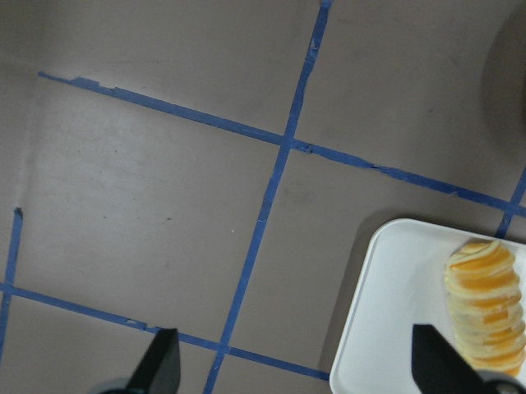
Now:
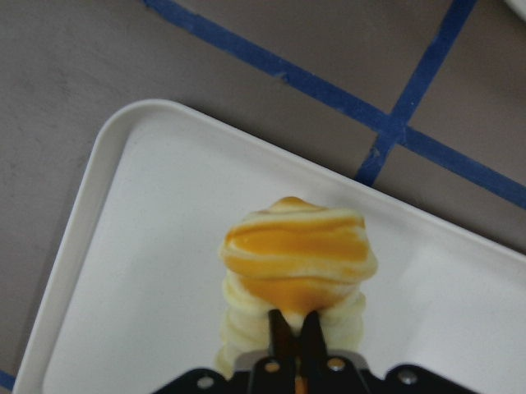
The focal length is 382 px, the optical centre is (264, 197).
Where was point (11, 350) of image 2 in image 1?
[319, 356]
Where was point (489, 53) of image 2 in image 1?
out of view
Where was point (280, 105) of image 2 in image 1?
[455, 207]
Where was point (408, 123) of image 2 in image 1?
[519, 204]
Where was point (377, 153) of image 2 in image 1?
[506, 220]
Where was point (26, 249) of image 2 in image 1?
[326, 302]
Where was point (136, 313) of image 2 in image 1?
[389, 322]
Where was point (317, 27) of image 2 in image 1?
[470, 168]
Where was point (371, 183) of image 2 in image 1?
[504, 235]
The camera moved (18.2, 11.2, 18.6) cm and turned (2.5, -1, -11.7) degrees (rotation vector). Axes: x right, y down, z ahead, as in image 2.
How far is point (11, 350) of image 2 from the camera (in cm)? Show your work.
Same point in image 1: (319, 356)
Lens distortion: small
With the camera's turn undone = (319, 356) rotated by (-2.5, 1, 11.7) degrees = (291, 385)
Parallax in x = 291 - 11 = 280 px
Pixels from centre = 291 - 264 = 27 px
Depth = (focal length * move right - pixels from centre * move ahead) / parallax = (382 * 18.2 - 27 * 18.6) / 280 = (6952.4 - 502.2) / 280 = 6450.2 / 280 = 23.0 cm
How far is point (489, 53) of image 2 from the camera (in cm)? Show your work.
Same point in image 1: out of view, so can't triangulate
Estimated depth ~ 18.0 cm
